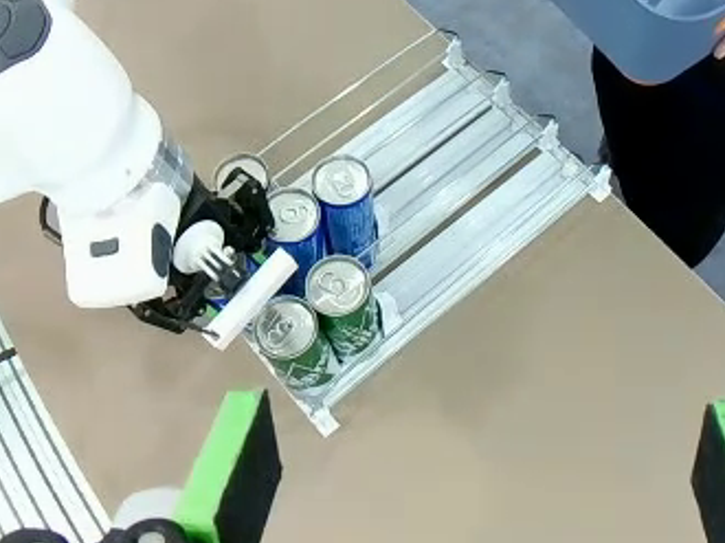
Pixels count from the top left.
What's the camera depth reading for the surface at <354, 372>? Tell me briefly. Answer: Depth: 737 mm.
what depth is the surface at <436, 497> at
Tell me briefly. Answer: About 687 mm from the camera.
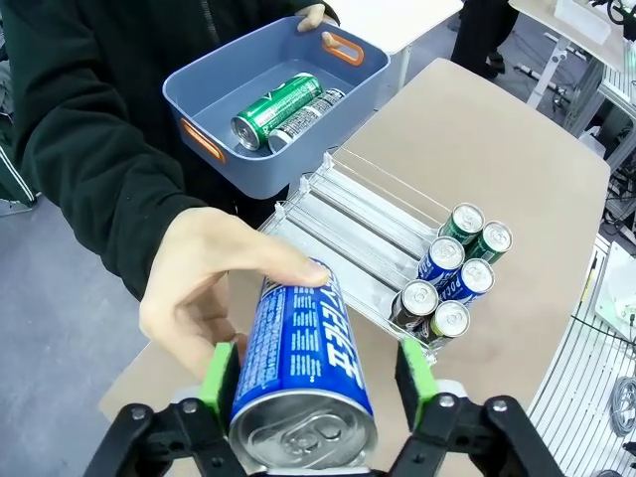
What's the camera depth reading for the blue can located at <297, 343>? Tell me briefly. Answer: Depth: 124 mm.
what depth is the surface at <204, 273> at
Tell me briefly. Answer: About 198 mm from the camera.
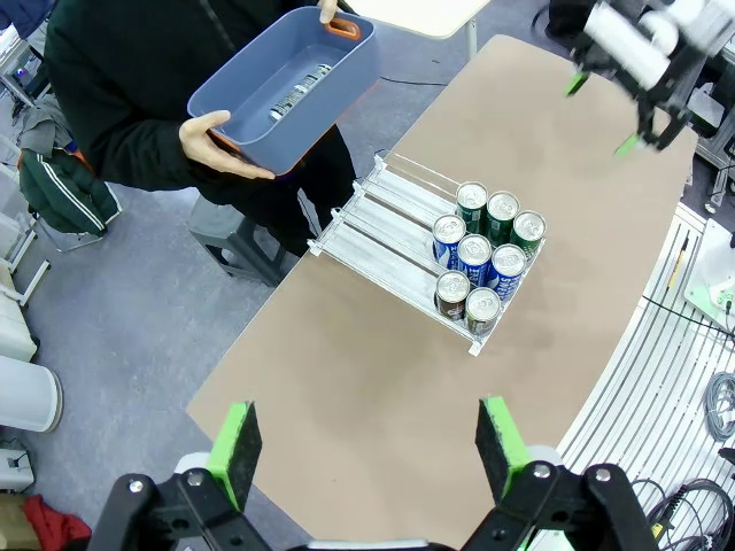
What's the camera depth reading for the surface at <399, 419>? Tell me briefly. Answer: Depth: 681 mm.
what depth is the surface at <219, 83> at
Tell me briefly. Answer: About 586 mm from the camera.
